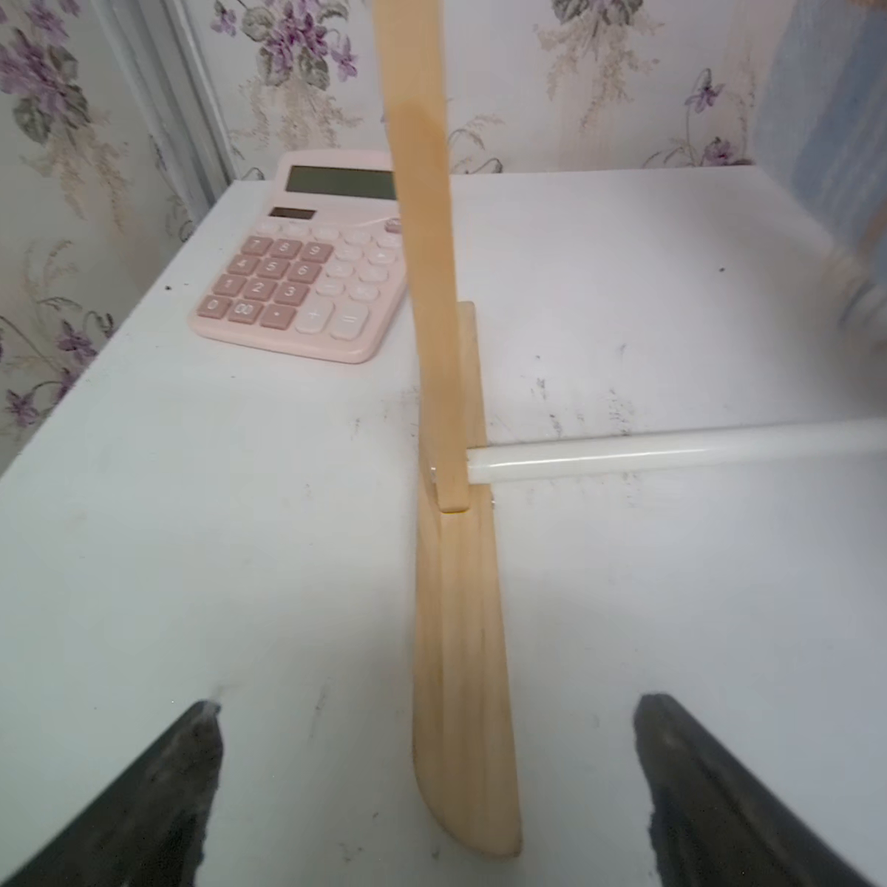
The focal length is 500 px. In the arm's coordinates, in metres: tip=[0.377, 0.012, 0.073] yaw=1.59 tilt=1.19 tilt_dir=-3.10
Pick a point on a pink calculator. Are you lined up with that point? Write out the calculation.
Pink calculator: pixel (307, 290)
Spot straight below the gripper: (450, 774)
Error right in the picture ≈ -0.074 m
Error up in the picture ≈ 0.218 m
Picture right, in the arm's axes = (cos(yaw), sin(yaw)) = (cos(1.59), sin(1.59)) = (-0.019, 1.000)
Picture up, in the arm's axes = (-sin(yaw), cos(yaw)) = (-1.000, -0.019)
Move = error right × picture right + error up × picture up = -0.074 × (-0.019, 1.000) + 0.218 × (-1.000, -0.019) = (-0.217, -0.078) m
New position = tip + move = (0.377, 0.012) + (-0.217, -0.078) = (0.160, -0.066) m
Distance to move = √((-0.217)² + (-0.078)²) = 0.231 m
Lined up (within 0.02 m)? 0.231 ≥ 0.02, so no
